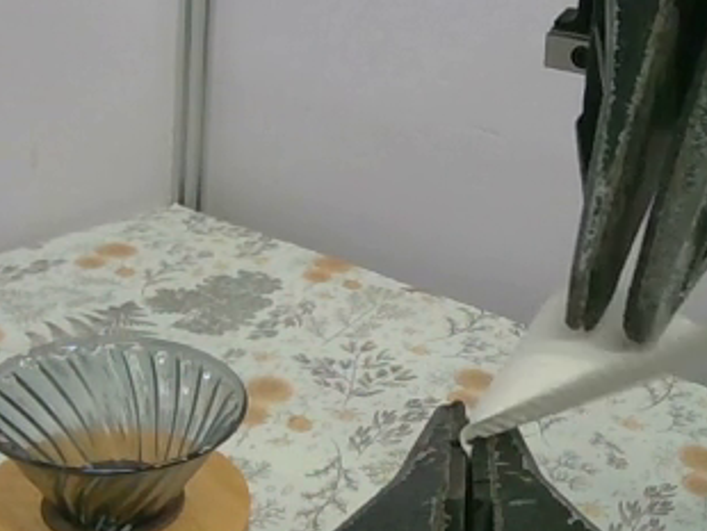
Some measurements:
Question: From where the camera stands, is the surface at <343, 206> or the surface at <185, 406> closer?
Answer: the surface at <185, 406>

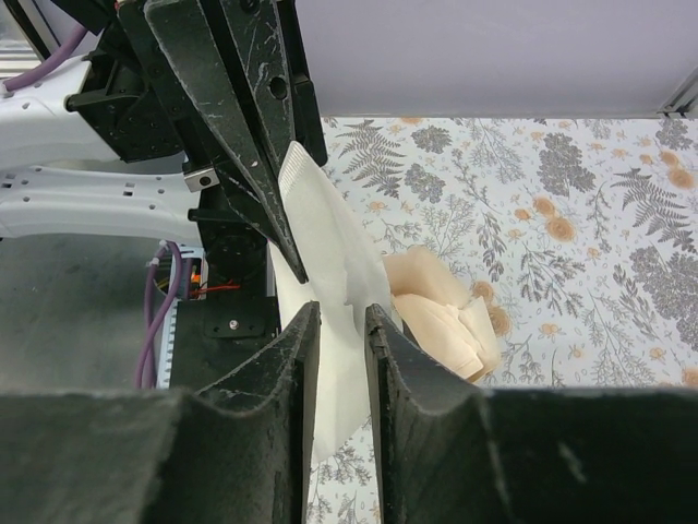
Question: From where the camera stands, is the surface at <478, 469> or the surface at <208, 26> closer?
Answer: the surface at <478, 469>

